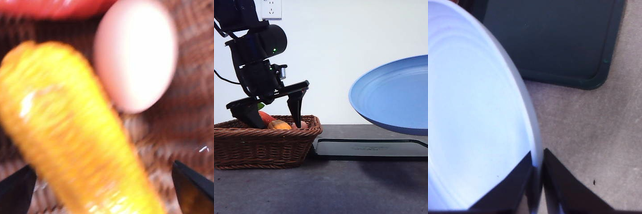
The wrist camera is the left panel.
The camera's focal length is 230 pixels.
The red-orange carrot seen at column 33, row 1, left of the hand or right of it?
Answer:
left
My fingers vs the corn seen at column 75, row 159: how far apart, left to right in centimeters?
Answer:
left: 1.4 centimetres
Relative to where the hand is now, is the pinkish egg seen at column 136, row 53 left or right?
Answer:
right
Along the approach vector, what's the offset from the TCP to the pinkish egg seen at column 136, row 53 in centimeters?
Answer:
1.7 centimetres
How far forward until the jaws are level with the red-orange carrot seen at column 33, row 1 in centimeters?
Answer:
2.3 centimetres
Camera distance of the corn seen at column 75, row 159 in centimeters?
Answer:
10.3 centimetres
